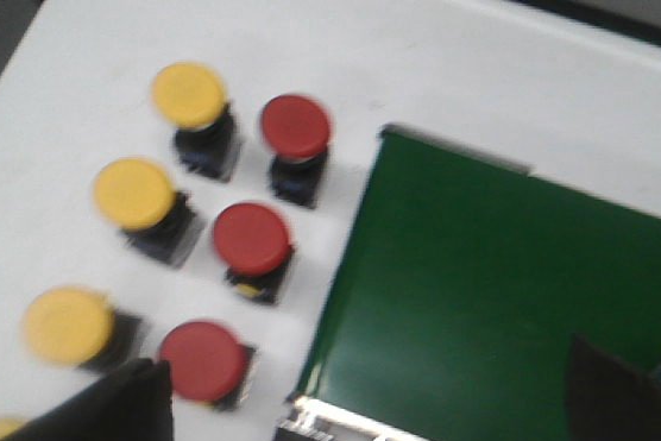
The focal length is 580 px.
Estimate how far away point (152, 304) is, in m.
0.35
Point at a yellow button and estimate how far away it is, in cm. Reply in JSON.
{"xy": [188, 89], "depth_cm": 30.2}
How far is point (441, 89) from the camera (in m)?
0.40
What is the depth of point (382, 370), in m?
0.27
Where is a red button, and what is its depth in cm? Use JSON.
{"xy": [296, 127], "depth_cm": 29.9}
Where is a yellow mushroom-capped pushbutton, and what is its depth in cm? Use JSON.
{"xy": [134, 193], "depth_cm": 28.6}
